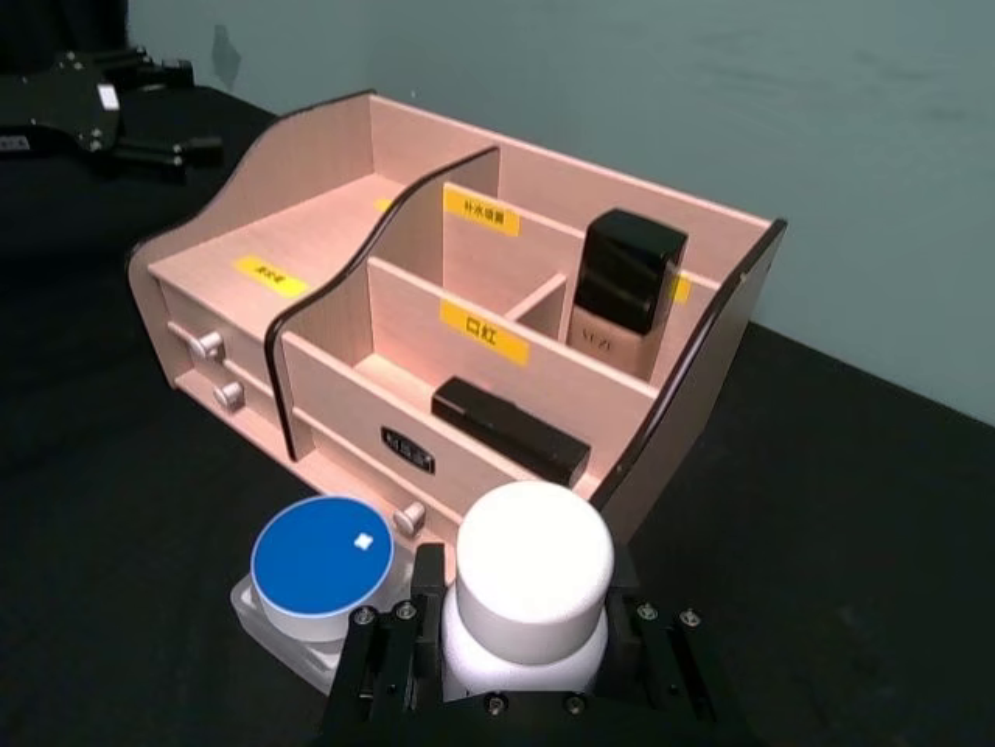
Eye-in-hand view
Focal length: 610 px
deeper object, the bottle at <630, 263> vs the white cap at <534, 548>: the bottle
